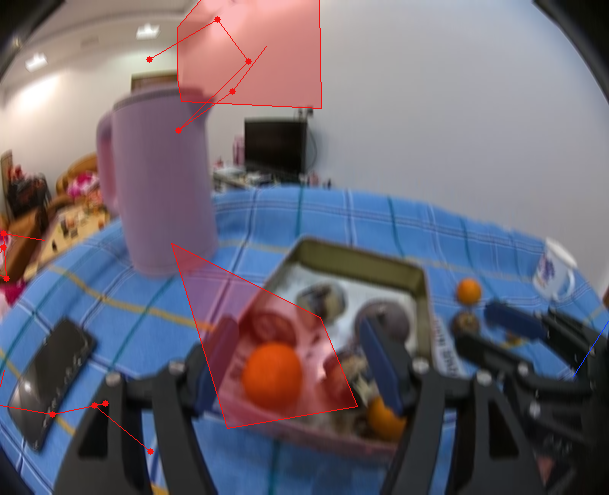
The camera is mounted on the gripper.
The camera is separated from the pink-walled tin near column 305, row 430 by 9.7 centimeters.
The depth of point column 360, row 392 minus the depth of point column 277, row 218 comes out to -22.6 centimeters.
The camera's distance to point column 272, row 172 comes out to 186.8 centimeters.
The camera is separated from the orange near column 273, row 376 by 13.4 centimeters.
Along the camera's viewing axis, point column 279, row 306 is 22.6 centimeters out.
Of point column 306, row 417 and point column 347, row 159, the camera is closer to point column 306, row 417.
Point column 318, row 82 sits 137.2 centimeters from the camera.
